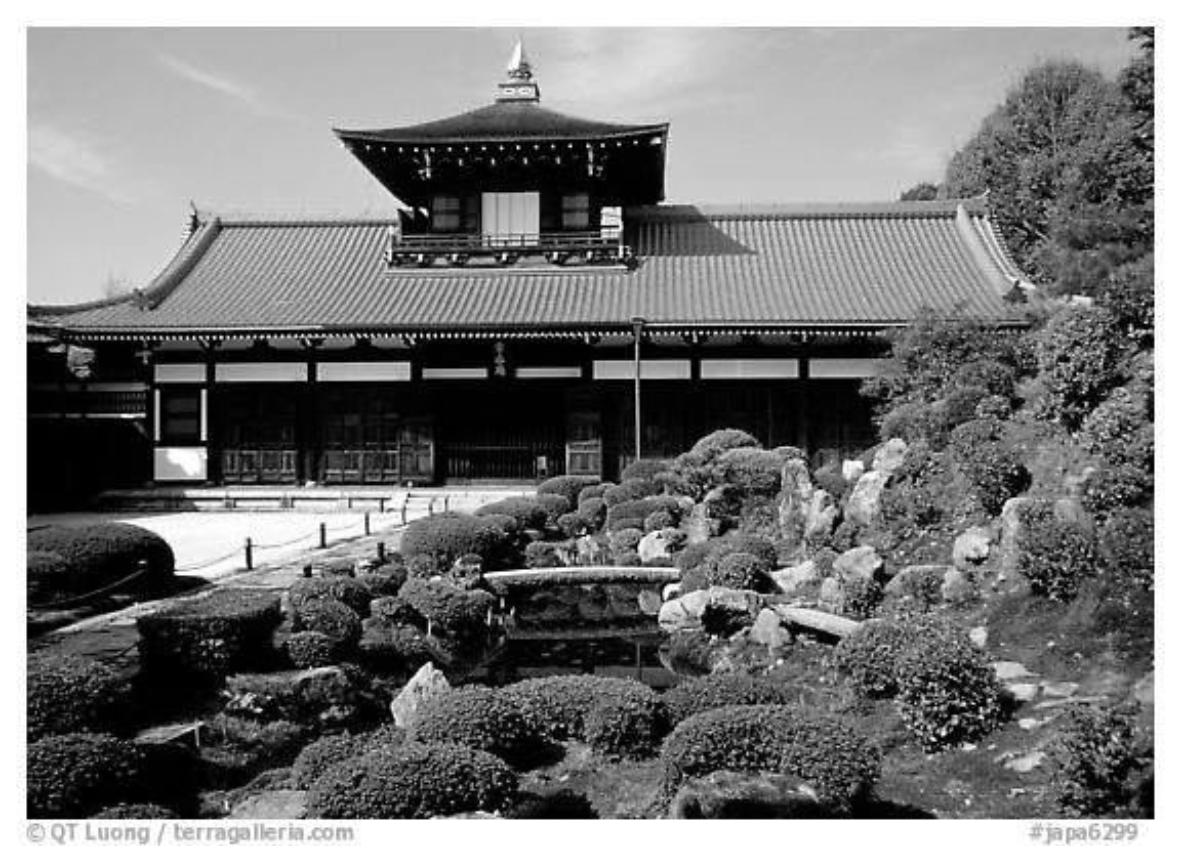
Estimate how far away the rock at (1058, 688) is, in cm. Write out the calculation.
Endpoints: (1042, 689), (1077, 689)
Real size ≈ 28.3 cm
Apparent size = 1077 - 1042 = 35 px
Focal length ≈ 820 px
Distance = focal length * real size / apparent size = 820 * 28.3 / 35 = 663.0 cm
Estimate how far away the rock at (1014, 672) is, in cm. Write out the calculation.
Endpoints: (995, 675), (1037, 675)
Real size ≈ 35.4 cm
Apparent size = 1037 - 995 = 42 px
Distance = focal length * real size / apparent size = 820 * 35.4 / 42 = 691.1 cm
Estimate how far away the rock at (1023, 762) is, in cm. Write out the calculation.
Endpoints: (1006, 768), (1045, 755)
Real size ≈ 28.8 cm
Apparent size = sqrt((1045 - 1006)^2 + (768 - 755)^2) = 41 px
Distance = focal length * real size / apparent size = 820 * 28.8 / 41 = 576.0 cm
